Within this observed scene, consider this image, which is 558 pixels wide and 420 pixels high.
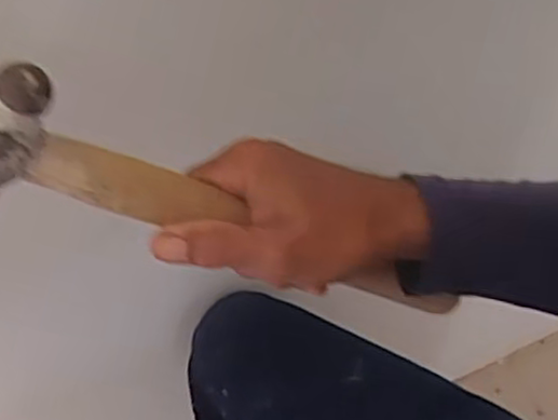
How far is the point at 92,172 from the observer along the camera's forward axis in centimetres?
36.0

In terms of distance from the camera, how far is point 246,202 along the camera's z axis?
0.395 m

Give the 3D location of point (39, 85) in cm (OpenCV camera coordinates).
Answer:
(-10.2, -5.3, 31.9)

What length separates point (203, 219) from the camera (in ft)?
1.258

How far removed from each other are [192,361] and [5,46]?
0.336m

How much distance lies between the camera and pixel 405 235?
0.394 metres

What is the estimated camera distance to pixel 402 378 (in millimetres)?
613

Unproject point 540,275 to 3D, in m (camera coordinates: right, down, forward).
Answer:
(0.158, 0.040, 0.442)

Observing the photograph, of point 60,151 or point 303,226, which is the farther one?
point 303,226

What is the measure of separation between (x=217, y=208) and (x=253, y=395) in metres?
0.266

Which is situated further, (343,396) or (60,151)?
(343,396)

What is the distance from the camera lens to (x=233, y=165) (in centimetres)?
39.9

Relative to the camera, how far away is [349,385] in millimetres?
598

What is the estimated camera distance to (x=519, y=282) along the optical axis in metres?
0.444

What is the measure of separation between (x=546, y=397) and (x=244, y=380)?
0.674 meters

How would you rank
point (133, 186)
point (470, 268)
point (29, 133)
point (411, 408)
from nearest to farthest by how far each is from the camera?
point (29, 133) → point (133, 186) → point (470, 268) → point (411, 408)

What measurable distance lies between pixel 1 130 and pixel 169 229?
0.317 ft

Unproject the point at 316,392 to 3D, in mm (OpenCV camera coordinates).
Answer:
(31, 146, 596)

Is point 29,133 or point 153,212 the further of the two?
point 153,212

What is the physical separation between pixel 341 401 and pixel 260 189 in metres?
0.266

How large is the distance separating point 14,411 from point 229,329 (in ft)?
0.720

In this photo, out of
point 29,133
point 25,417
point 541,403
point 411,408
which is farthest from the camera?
point 541,403

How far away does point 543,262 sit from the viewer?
0.440m
